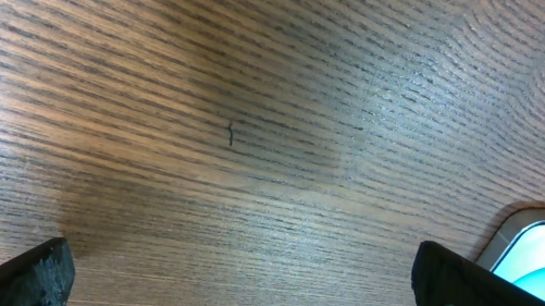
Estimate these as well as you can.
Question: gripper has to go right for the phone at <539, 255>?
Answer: Yes.

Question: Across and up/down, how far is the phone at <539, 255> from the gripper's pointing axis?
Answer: Right: 12.1 cm, then down: 3.7 cm.

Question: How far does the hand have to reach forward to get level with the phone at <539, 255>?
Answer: 3.7 cm.

